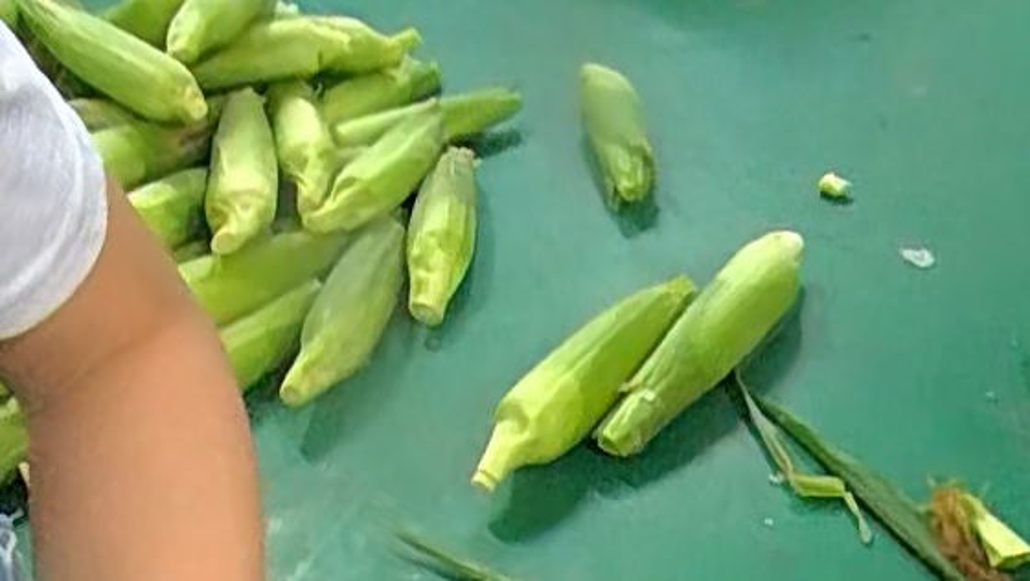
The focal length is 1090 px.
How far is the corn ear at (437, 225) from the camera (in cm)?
96.2
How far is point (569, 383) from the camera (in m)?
0.731
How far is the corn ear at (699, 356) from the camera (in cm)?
78.2
